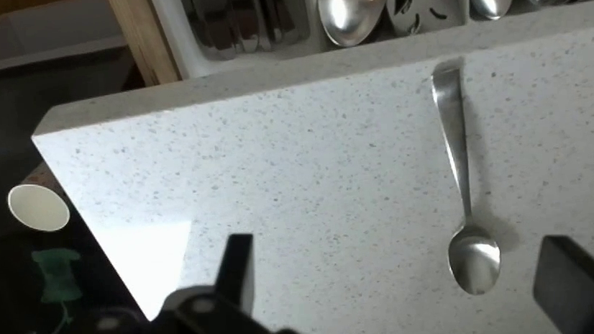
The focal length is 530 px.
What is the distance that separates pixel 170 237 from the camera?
0.42 m

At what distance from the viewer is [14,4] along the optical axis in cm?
119.8

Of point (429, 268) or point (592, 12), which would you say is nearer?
point (592, 12)

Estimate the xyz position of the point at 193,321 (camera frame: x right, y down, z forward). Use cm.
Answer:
(-2.1, 3.2, 10.7)

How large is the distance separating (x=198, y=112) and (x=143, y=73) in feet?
0.31

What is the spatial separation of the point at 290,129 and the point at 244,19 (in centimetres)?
15.1

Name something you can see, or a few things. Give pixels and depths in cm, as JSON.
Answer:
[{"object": "white counter", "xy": [297, 171], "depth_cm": 38.1}, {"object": "spoon", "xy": [474, 261], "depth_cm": 42.0}]

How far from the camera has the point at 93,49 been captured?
763mm

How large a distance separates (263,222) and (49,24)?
93.4cm

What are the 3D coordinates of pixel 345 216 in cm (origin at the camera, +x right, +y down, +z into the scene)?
(3.8, 3.8, 40.7)

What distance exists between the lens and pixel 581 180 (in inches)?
15.16

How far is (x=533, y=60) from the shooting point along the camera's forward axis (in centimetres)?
32.7

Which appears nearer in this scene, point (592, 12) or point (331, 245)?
point (592, 12)

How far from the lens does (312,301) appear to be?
18.62 inches

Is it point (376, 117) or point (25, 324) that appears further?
point (25, 324)

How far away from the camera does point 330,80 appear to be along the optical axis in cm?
33.6

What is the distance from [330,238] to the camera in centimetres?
42.2

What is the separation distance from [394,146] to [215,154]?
0.410 feet
